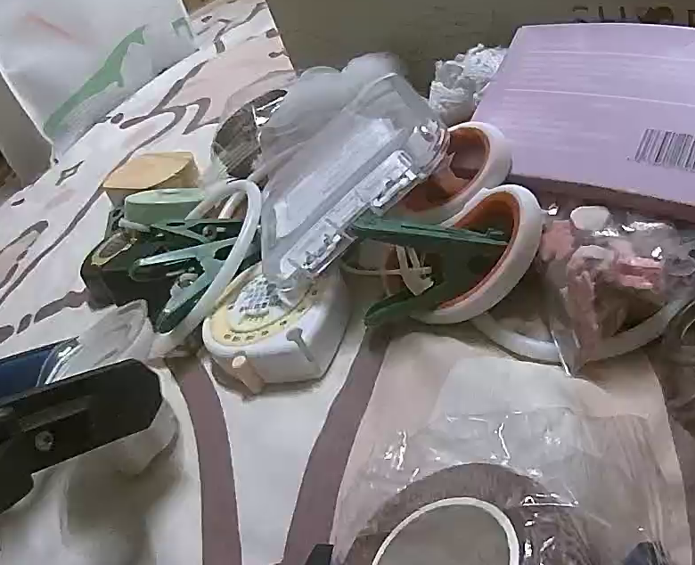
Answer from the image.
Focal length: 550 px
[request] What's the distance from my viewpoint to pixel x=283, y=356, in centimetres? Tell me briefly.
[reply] The z-distance from the camera to pixel x=283, y=356 is 16.4 centimetres.
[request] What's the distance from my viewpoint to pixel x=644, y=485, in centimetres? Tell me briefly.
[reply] The z-distance from the camera to pixel x=644, y=485 is 9.5 centimetres.
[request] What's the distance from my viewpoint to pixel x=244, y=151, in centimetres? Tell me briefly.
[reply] The z-distance from the camera to pixel x=244, y=151 is 26.5 centimetres.
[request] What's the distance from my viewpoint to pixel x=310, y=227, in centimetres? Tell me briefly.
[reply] The z-distance from the camera to pixel x=310, y=227 is 18.3 centimetres.
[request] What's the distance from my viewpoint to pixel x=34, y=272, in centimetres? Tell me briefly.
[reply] The z-distance from the camera to pixel x=34, y=272 is 34.7 centimetres.
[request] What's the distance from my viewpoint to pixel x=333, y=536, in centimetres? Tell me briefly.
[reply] The z-distance from the camera to pixel x=333, y=536 is 11.7 centimetres.
